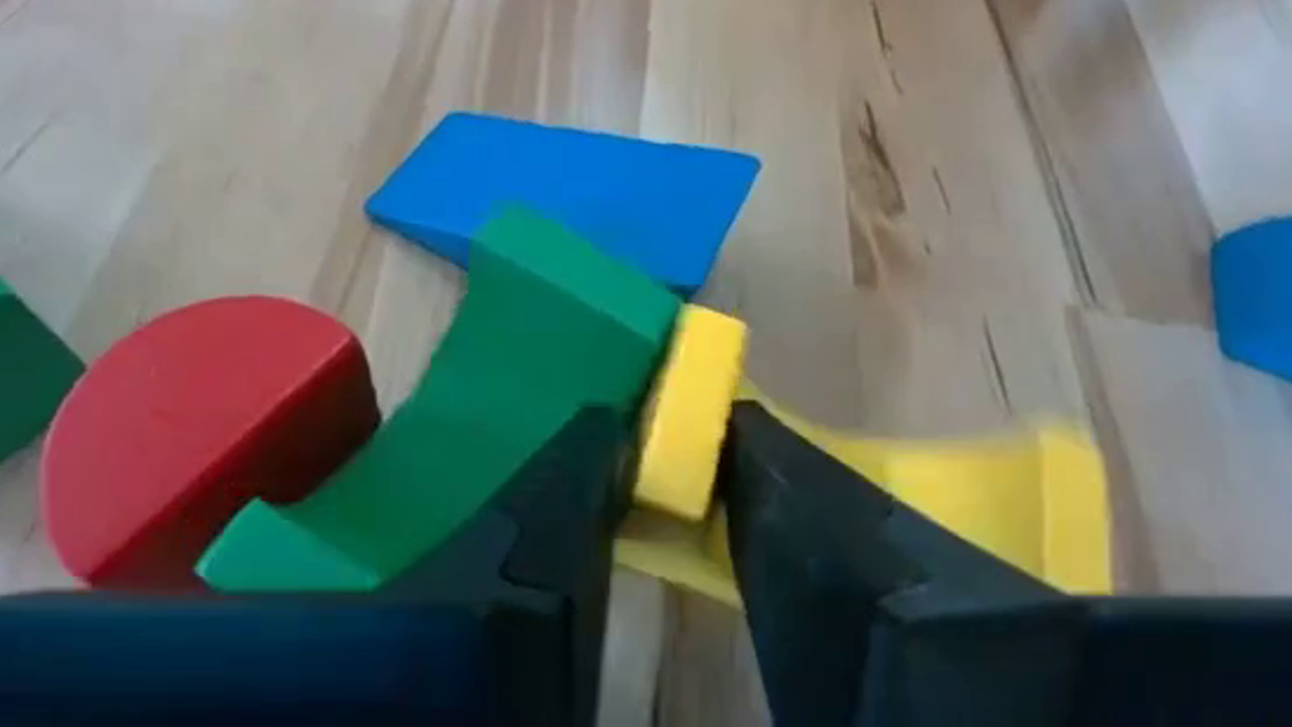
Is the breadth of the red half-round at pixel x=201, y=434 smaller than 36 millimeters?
Yes.
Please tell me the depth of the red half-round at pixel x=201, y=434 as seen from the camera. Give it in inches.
3 inches.
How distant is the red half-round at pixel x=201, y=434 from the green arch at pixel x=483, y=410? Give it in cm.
3 centimeters.
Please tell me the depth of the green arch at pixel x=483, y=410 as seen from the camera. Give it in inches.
4 inches.
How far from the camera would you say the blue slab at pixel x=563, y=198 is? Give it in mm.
125 millimeters.
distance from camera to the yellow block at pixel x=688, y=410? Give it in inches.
4 inches.
